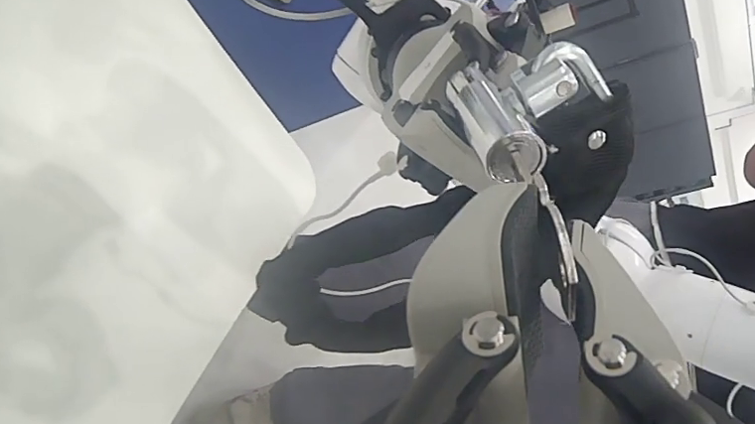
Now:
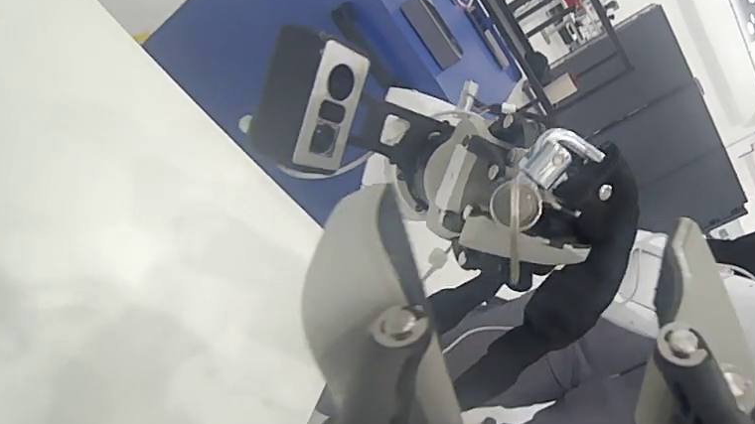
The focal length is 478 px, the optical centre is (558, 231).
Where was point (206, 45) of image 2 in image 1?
out of view
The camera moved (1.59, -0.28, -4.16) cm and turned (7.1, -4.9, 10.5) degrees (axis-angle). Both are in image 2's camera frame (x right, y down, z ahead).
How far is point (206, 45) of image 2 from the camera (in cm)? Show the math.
Match in image 1: out of view, so can't triangulate
Depth by eye ≈ 66.7 cm
